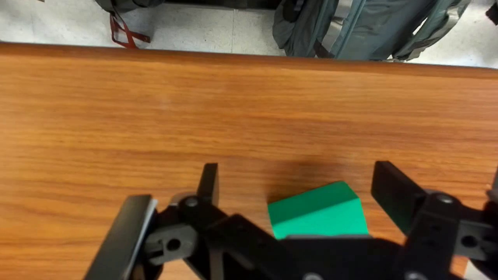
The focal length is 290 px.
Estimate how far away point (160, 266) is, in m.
0.11
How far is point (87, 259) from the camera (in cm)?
24.2
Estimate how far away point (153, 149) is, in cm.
21.6
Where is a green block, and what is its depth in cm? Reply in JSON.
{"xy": [322, 212], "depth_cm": 19.7}
